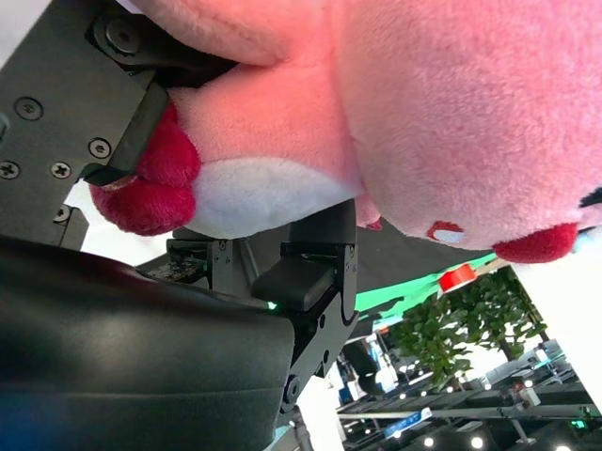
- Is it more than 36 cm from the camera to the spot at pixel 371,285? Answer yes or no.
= yes
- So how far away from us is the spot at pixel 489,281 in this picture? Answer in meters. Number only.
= 3.198
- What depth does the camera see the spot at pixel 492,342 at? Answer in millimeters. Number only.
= 3365
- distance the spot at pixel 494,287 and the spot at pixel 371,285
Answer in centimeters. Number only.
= 279.3
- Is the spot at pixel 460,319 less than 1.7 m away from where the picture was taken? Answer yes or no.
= no
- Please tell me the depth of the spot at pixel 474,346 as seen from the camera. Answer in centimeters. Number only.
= 345.1
